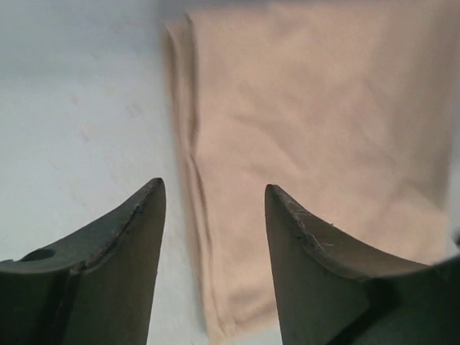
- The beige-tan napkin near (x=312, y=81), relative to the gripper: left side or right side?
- right
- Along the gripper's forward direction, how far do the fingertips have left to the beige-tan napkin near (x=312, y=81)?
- 0.114m
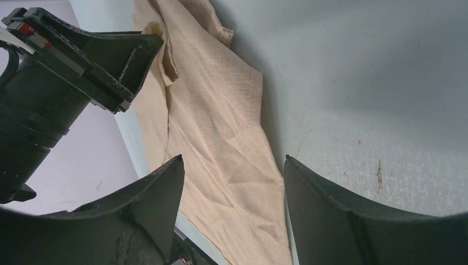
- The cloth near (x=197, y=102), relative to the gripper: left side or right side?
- left
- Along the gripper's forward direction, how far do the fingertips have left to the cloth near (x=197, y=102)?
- 0.137m
